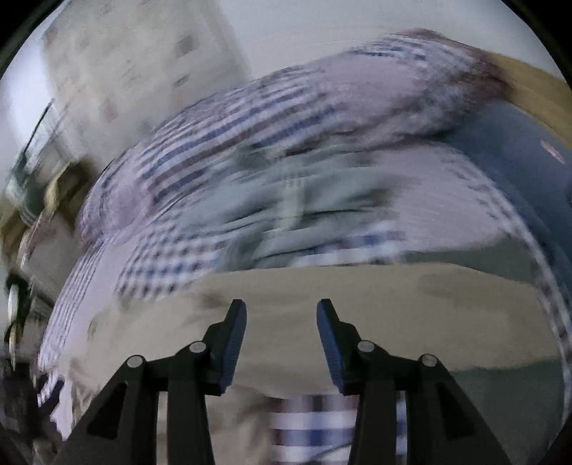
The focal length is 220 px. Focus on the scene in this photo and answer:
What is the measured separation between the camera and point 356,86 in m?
0.414

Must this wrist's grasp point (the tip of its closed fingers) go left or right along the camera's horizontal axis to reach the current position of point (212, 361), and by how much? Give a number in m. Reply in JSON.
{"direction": "left", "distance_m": 0.027}

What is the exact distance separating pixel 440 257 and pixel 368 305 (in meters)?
0.171

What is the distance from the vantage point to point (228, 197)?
43.0 centimetres

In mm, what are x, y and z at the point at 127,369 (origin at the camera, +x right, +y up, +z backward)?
(-57, -45, -57)

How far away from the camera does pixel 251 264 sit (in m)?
0.344

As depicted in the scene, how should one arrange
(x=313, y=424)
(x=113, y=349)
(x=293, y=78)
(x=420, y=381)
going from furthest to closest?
(x=293, y=78) > (x=113, y=349) > (x=313, y=424) > (x=420, y=381)

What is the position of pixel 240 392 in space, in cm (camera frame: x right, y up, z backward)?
(-4.7, -16.0, -20.5)

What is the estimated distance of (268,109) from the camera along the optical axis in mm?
476

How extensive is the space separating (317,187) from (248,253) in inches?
6.35

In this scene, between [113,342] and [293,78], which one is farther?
[293,78]

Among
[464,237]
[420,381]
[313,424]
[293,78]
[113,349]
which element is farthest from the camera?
[293,78]

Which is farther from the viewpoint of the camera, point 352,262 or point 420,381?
point 352,262

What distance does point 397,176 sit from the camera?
433mm

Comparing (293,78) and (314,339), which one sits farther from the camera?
(293,78)

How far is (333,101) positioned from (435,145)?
0.351 metres

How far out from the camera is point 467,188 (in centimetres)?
35.4

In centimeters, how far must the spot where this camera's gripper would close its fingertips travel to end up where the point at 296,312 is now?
11.8

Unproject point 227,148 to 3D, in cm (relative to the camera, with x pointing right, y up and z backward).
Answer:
(-14.5, 26.4, -53.0)

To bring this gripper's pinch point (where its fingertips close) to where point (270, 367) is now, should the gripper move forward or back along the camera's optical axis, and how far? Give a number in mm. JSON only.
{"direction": "forward", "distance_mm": 81}

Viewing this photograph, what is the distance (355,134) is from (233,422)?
0.629 m

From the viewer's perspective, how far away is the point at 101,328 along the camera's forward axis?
1.246 feet

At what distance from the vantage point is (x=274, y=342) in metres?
0.225

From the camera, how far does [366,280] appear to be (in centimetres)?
24.0

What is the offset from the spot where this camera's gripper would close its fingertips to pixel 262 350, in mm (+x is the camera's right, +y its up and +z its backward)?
(-23, -74, -94)

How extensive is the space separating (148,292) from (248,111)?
1.652ft

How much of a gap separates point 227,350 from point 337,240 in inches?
11.90
